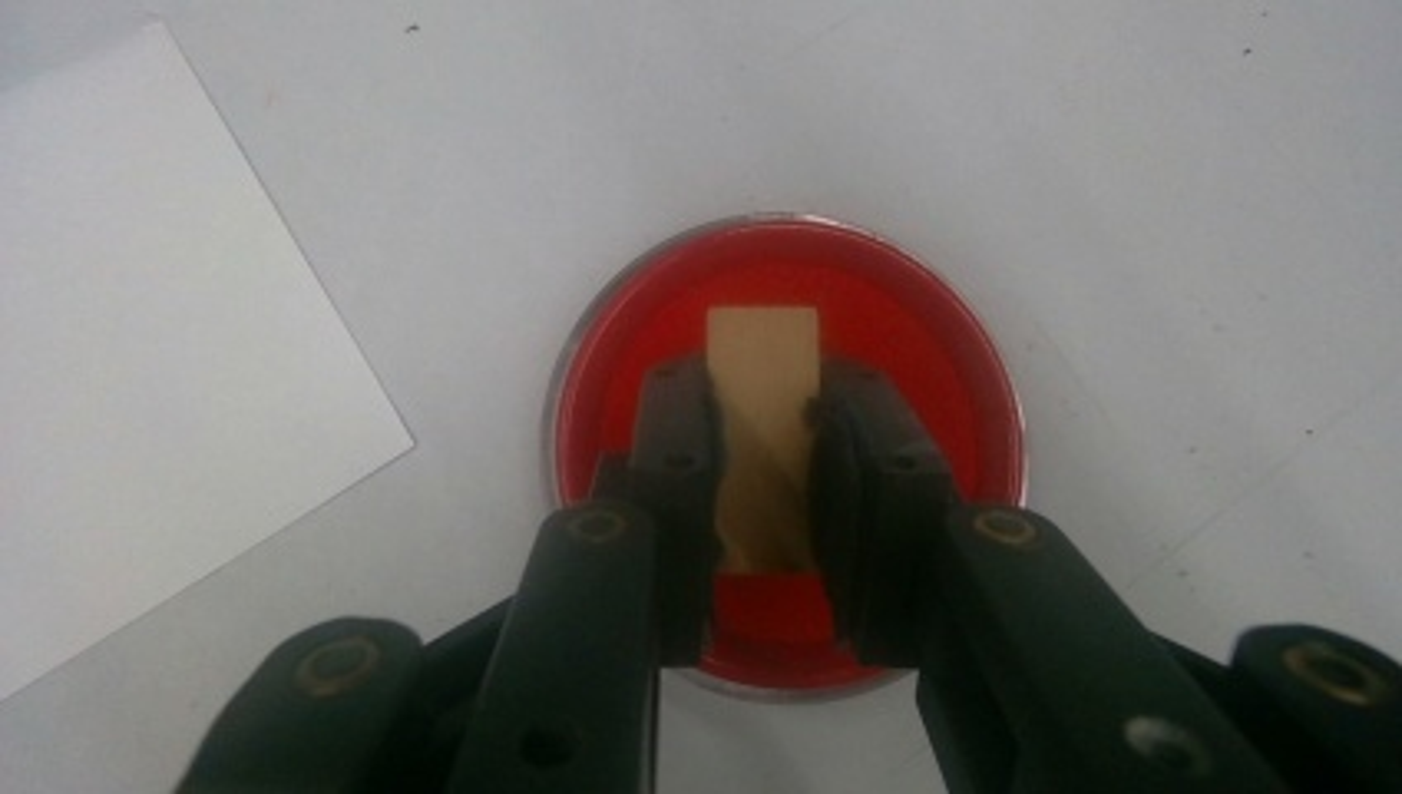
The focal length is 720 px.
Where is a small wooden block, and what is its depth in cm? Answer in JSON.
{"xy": [762, 339], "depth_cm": 9.4}
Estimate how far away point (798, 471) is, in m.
0.095
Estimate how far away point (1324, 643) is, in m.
0.059
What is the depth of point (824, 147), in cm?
14.1
